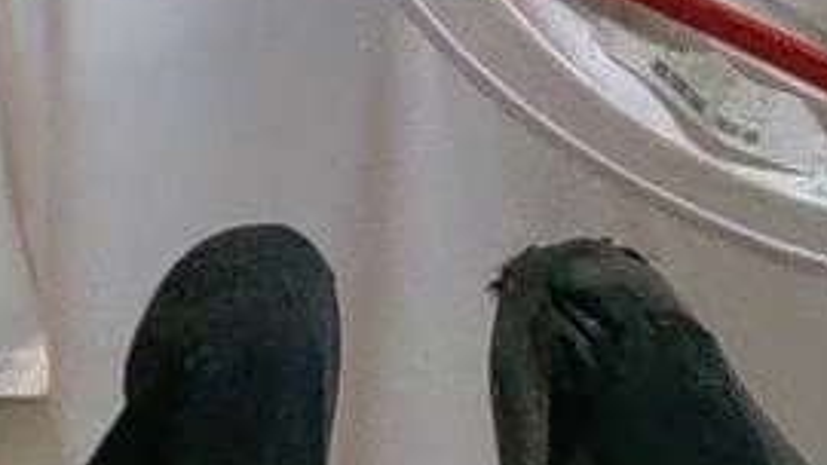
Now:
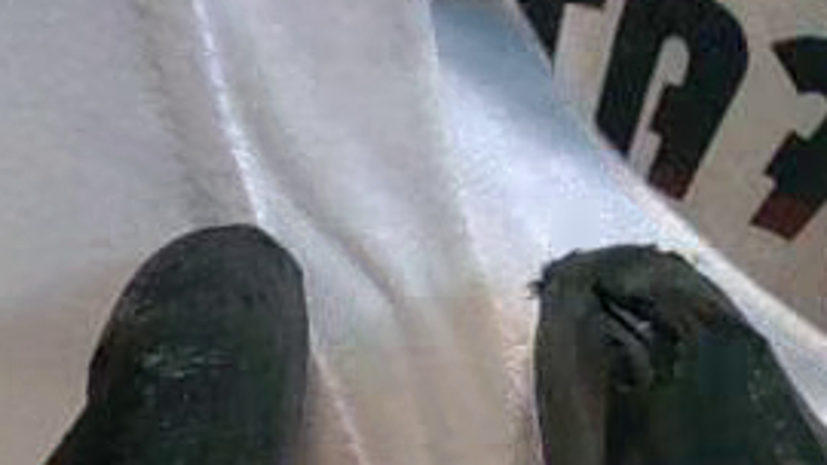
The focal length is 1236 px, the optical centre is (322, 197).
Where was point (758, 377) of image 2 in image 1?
on the gripper
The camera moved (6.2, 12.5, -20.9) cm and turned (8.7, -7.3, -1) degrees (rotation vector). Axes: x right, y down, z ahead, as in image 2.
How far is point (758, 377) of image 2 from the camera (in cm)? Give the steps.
Match in image 1: it moves with the camera, so can't triangulate
Estimated depth ≈ 7.6 cm
